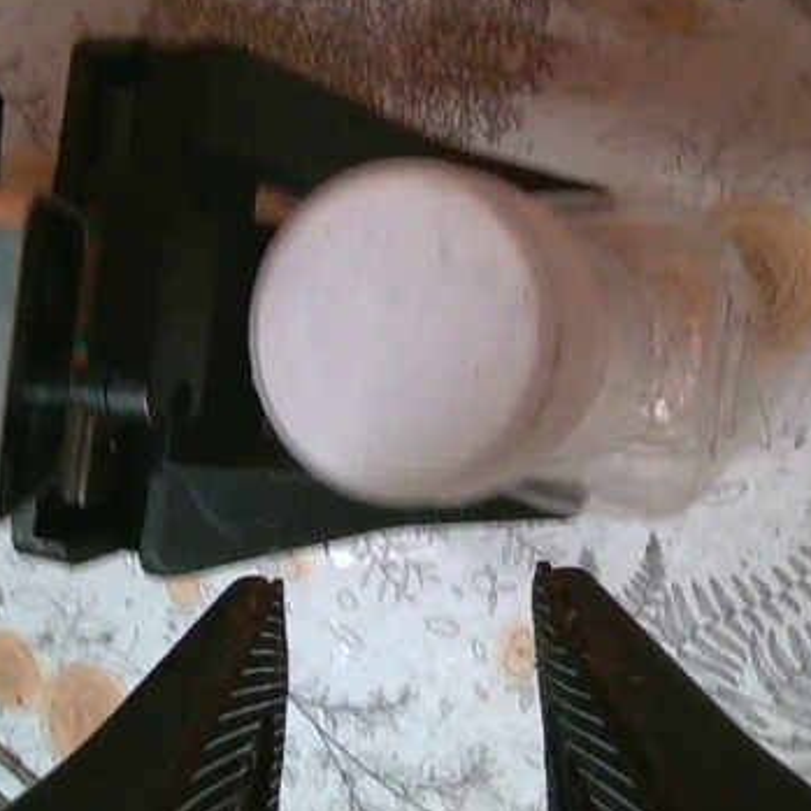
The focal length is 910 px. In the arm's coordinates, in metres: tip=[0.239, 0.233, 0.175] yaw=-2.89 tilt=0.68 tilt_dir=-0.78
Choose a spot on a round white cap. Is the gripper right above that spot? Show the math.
Round white cap: at (403, 303)
Spot straight below the gripper: (564, 527)
Gap right in the image ≈ -0.001 m
Gap up in the image ≈ 0.033 m
Image right, in the arm's axes = (cos(yaw), sin(yaw)) = (cos(-2.89), sin(-2.89)) = (-0.969, -0.249)
Image up, in the arm's axes = (-sin(yaw), cos(yaw)) = (0.249, -0.969)
Move = gap right × image right + gap up × image up = -0.001 × (-0.969, -0.249) + 0.033 × (0.249, -0.969) = (0.009, -0.032) m
Goal = tip + move = (0.239, 0.233) + (0.009, -0.032) = (0.248, 0.201) m
Length of the move = √(0.009² + (-0.032)²) = 0.033 m
Lined up (within 0.02 m)? 0.033 ≥ 0.02, so no
